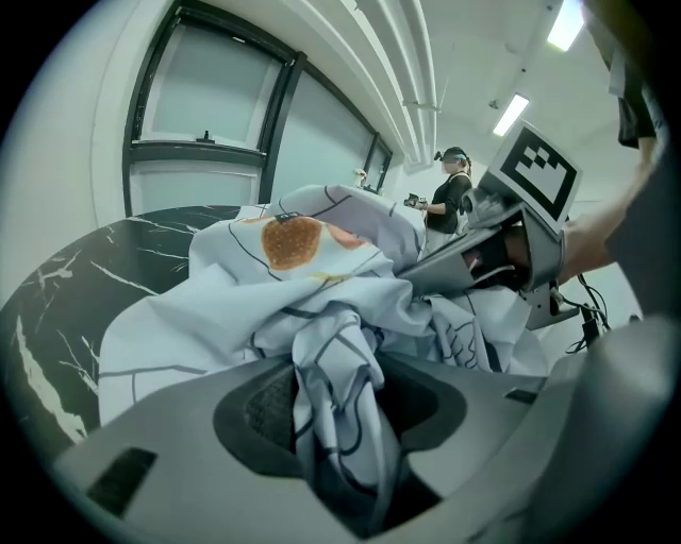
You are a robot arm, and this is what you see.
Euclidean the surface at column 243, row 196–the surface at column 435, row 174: 3.94 meters
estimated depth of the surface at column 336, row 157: 1.61 meters
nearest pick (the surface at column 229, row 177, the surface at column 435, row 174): the surface at column 229, row 177
